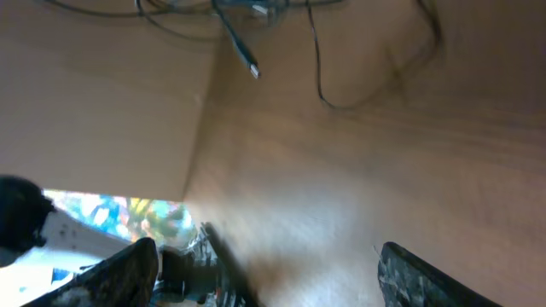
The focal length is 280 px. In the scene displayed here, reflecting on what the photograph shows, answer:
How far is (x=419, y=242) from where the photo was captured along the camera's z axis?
0.235 meters

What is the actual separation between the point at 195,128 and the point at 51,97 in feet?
1.383

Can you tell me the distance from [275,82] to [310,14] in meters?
0.122

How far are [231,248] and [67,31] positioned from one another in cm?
78.0

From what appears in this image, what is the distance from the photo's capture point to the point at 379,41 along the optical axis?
298mm

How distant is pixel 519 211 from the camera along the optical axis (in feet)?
0.592

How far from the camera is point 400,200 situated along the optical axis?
0.837ft

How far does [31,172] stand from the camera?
0.825 metres

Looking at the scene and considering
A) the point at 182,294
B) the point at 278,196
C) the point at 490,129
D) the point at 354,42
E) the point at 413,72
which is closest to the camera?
the point at 490,129

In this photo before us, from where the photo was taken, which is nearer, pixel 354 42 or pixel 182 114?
pixel 354 42

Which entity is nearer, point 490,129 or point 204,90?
point 490,129

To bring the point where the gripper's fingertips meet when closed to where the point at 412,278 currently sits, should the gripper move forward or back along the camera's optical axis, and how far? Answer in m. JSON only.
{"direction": "back", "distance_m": 0.022}

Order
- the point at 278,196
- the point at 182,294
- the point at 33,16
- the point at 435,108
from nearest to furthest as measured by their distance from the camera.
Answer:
1. the point at 435,108
2. the point at 278,196
3. the point at 182,294
4. the point at 33,16

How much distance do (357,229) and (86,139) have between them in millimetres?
896

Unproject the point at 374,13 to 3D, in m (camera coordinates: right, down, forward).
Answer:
(0.117, -0.156, 0.308)

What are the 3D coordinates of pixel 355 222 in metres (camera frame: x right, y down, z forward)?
(0.091, 0.075, 0.298)

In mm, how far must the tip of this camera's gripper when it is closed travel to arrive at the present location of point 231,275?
473

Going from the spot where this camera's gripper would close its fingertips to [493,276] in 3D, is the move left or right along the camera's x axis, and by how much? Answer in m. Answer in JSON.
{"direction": "right", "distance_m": 0.153}

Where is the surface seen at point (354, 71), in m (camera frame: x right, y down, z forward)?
(0.099, -0.096, 0.326)

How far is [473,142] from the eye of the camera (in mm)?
208

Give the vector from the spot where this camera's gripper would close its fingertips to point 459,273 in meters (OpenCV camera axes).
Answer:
(0.142, 0.056, 0.111)

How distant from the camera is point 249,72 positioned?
59.4 centimetres

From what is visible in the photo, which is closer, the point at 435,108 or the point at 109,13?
the point at 435,108

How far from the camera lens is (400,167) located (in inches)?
10.20

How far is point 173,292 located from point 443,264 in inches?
16.24

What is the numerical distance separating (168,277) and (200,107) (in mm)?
575

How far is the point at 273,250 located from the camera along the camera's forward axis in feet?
1.414
